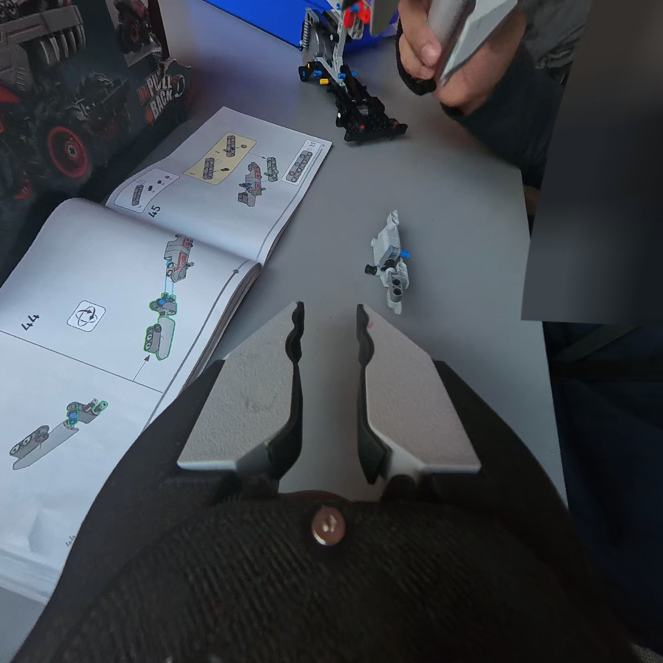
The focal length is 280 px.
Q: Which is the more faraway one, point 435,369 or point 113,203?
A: Point 113,203.
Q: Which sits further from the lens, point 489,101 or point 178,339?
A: Point 489,101.
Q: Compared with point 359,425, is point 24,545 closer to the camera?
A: No.
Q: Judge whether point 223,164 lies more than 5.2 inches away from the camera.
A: Yes.
